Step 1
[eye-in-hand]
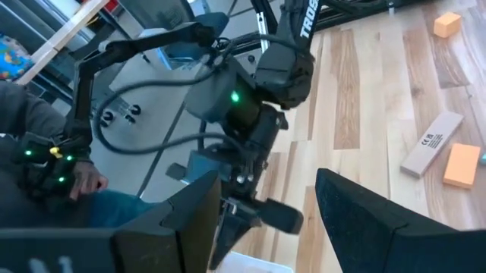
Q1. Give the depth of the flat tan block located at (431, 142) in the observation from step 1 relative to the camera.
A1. 37.4 centimetres

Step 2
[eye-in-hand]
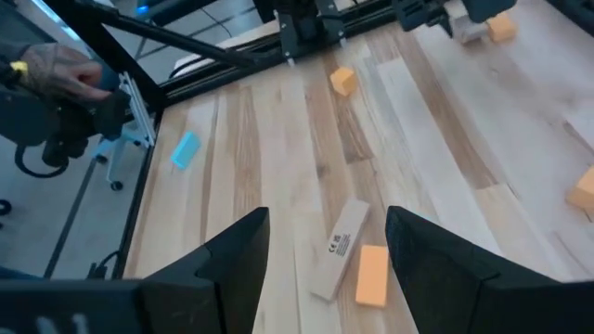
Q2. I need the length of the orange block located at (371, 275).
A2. 6.2 centimetres

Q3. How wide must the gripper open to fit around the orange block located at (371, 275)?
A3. 3.1 centimetres

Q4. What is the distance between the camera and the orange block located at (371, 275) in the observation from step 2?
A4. 31.8 centimetres

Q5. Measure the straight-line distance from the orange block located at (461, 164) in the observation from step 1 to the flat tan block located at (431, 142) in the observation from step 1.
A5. 4.9 centimetres

